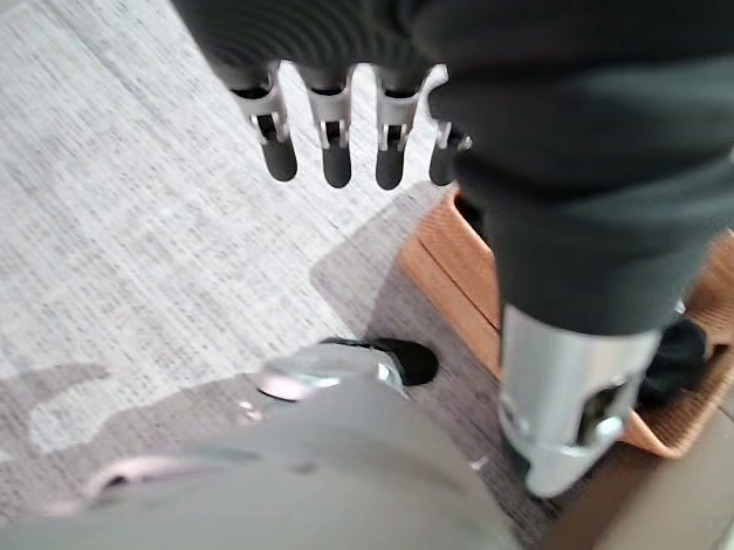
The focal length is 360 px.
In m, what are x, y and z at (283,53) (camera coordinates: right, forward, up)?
(-0.018, 0.082, 0.048)

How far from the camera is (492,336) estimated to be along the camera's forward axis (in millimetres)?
512

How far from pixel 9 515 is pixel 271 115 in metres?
0.734

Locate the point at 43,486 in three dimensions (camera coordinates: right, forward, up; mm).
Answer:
(-474, 527, -311)

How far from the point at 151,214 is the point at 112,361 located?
0.844ft

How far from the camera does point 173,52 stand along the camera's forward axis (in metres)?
0.784

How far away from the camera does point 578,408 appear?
89mm

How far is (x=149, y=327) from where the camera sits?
1.997 ft

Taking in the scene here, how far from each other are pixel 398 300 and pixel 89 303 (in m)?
0.516

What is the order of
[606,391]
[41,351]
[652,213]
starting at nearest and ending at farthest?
[652,213] → [606,391] → [41,351]

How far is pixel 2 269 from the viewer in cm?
60.9

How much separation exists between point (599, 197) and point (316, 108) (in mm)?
105

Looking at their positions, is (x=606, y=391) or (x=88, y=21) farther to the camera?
(x=88, y=21)

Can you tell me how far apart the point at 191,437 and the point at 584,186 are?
0.650 meters

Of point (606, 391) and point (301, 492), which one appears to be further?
point (301, 492)

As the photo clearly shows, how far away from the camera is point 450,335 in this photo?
654 millimetres

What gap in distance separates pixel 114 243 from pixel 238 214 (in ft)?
0.687

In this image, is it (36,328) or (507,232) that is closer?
(507,232)

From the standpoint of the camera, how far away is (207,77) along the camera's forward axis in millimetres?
771

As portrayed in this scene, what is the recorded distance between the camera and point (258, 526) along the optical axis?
131mm

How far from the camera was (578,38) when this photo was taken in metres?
0.050

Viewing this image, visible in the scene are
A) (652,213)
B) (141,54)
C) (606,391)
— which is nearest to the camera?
(652,213)

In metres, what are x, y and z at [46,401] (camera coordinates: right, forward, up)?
(-0.491, 0.561, -0.195)
